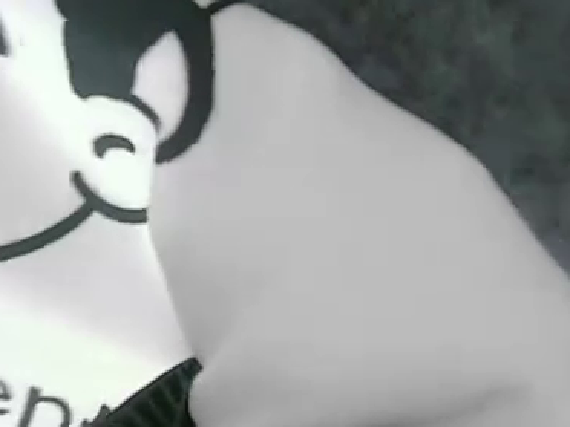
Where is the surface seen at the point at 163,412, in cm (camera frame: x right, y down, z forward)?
(-2.0, 3.2, 10.9)

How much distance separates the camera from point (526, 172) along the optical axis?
0.147m

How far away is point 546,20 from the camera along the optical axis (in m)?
0.136

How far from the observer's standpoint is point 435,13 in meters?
0.138

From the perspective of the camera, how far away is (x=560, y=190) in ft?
0.484

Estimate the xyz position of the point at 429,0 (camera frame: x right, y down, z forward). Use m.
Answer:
(0.028, -0.041, 0.137)

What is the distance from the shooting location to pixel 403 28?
139 millimetres

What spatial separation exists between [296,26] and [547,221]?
6.8cm

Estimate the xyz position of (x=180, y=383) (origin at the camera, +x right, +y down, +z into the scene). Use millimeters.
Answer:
(-18, 30, 119)

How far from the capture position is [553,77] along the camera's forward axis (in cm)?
14.0

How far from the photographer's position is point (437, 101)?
0.470 feet

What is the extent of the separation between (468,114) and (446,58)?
0.040 ft

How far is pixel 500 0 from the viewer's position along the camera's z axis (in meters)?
0.136

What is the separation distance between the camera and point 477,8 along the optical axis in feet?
0.448
